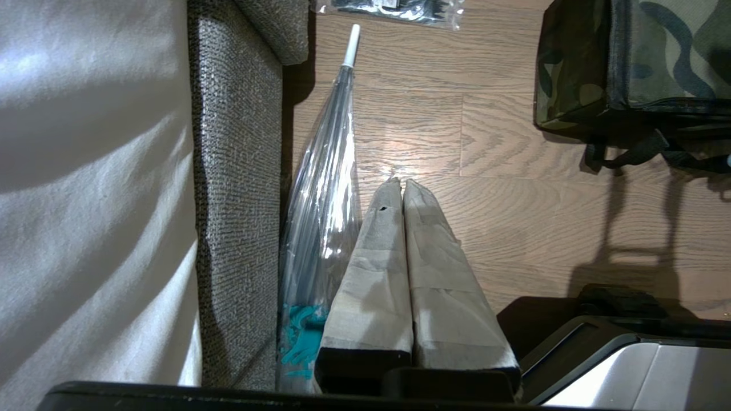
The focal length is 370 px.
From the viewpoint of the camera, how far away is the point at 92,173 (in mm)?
161

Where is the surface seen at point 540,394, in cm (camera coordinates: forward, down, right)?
(34.8, 17.5, 16.6)

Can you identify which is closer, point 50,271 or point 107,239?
point 50,271

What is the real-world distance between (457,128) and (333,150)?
19.9 cm

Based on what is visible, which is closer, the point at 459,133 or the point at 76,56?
the point at 76,56

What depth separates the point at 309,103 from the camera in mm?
590

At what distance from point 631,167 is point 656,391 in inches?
14.71

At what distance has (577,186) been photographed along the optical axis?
0.577 metres

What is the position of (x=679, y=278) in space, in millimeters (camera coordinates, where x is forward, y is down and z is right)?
(575, 109, 494)

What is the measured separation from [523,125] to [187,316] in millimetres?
536

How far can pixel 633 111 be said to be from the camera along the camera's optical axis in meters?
0.417

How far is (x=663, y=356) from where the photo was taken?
0.324m

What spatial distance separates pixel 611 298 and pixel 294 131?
0.529 m

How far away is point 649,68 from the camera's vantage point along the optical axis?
39.2cm

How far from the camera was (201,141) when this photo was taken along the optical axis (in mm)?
269

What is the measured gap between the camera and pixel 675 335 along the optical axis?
331mm

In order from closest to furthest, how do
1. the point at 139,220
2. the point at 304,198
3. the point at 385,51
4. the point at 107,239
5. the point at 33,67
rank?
the point at 33,67
the point at 107,239
the point at 139,220
the point at 304,198
the point at 385,51

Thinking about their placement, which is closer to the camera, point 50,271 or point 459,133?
point 50,271

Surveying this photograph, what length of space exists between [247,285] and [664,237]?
2.048ft

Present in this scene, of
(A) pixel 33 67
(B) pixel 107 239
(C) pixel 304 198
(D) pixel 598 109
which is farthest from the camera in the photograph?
(C) pixel 304 198

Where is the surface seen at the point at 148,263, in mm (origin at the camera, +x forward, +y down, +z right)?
(202, 29, -120)

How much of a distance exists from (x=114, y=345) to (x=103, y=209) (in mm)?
68

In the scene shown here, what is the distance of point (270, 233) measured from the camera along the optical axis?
1.398 feet
